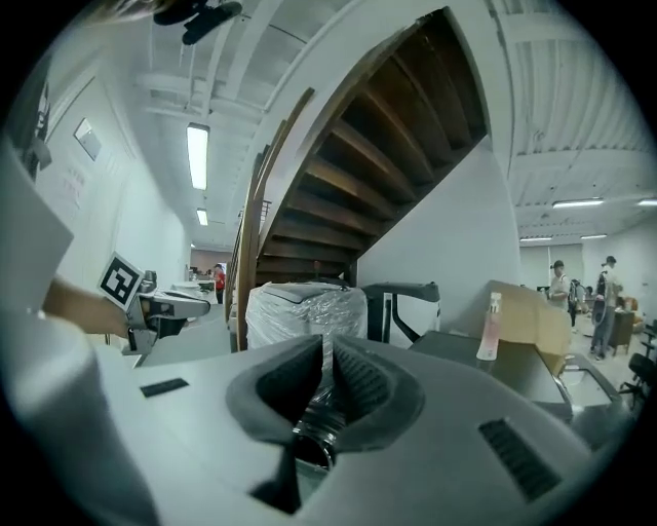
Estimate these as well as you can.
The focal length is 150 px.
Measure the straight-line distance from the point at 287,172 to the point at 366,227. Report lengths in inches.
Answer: I get 37.5 inches.
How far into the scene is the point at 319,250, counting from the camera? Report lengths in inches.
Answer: I'd say 67.1 inches.
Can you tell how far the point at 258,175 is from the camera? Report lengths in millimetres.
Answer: Close to 1263 millimetres.
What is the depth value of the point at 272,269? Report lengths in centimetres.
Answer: 156.1 centimetres from the camera.
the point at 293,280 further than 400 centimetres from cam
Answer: No
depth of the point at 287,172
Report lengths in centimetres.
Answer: I'd estimate 88.7 centimetres.
